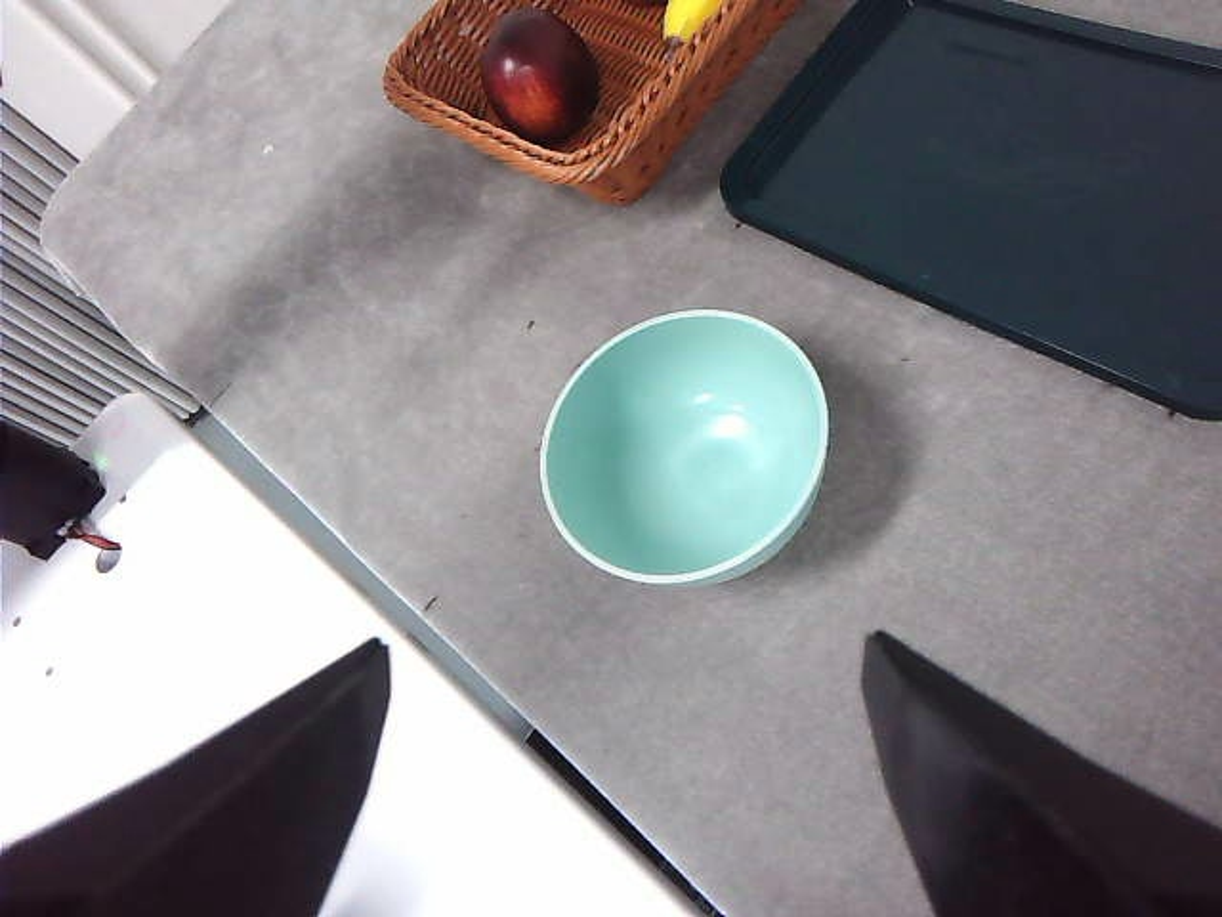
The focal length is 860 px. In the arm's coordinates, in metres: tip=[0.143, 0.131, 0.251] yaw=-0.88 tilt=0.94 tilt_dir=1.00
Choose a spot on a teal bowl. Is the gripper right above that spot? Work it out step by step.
Teal bowl: at (684, 438)
Spot straight below the gripper: (871, 828)
Error right in the picture ≈ -0.061 m
Error up in the picture ≈ 0.166 m
Picture right, in the arm's axes = (cos(yaw), sin(yaw)) = (cos(-0.88), sin(-0.88)) = (0.637, -0.771)
Picture up, in the arm's axes = (-sin(yaw), cos(yaw)) = (0.771, 0.637)
Move = error right × picture right + error up × picture up = -0.061 × (0.637, -0.771) + 0.166 × (0.771, 0.637) = (0.089, 0.153) m
Target = tip + move = (0.143, 0.131) + (0.089, 0.153) = (0.232, 0.284) m
Distance to move = √(0.089² + 0.153²) = 0.177 m
Lined up (within 0.02 m)? 0.177 ≥ 0.02, so no
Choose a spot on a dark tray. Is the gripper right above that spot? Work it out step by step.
Dark tray: at (1003, 161)
Spot straight below the gripper: (871, 828)
Error right in the picture ≈ 0.098 m
Error up in the picture ≈ 0.280 m
Picture right, in the arm's axes = (cos(yaw), sin(yaw)) = (cos(-0.88), sin(-0.88)) = (0.637, -0.771)
Picture up, in the arm's axes = (-sin(yaw), cos(yaw)) = (0.771, 0.637)
Move = error right × picture right + error up × picture up = 0.098 × (0.637, -0.771) + 0.280 × (0.771, 0.637) = (0.278, 0.103) m
Target = tip + move = (0.143, 0.131) + (0.278, 0.103) = (0.421, 0.234) m
Distance to move = √(0.278² + 0.103²) = 0.296 m
Lined up (within 0.02 m)? 0.296 ≥ 0.02, so no
